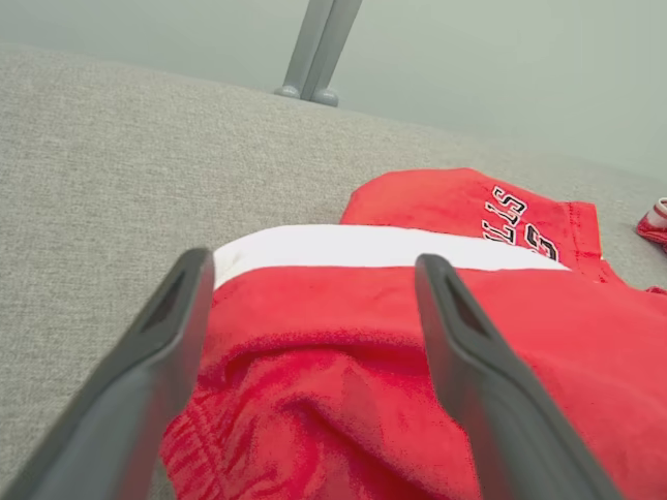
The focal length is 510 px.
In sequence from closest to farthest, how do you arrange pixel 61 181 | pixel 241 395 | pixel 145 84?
pixel 241 395
pixel 61 181
pixel 145 84

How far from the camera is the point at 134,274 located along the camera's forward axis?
0.607ft

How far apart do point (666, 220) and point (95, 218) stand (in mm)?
378

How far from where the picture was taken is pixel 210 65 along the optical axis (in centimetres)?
58.9

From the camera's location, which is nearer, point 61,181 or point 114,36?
point 61,181

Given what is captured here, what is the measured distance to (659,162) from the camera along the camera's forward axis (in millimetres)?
960

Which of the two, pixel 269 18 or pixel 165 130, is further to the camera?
pixel 269 18

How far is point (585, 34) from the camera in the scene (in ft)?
2.38

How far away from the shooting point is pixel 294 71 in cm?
63.9

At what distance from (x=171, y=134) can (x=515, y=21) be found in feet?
1.93

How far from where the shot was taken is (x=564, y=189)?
1.297ft

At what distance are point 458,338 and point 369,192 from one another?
0.17 metres

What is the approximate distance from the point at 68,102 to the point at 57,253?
4.28 inches

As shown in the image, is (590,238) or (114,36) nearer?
(590,238)

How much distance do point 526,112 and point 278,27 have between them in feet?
1.38

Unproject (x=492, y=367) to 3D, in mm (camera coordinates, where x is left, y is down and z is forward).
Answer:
(-25, 18, 82)

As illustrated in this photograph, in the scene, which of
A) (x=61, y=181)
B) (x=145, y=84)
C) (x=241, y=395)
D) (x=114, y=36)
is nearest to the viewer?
(x=241, y=395)

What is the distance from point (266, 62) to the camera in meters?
0.61

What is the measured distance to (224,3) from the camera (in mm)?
546

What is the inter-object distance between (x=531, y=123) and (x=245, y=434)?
79.6 cm

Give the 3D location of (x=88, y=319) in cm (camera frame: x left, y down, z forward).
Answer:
(8.2, 2.4, 16.5)

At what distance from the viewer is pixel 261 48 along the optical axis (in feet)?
1.96

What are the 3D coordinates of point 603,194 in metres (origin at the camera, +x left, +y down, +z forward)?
(-0.214, -0.044, 0.416)
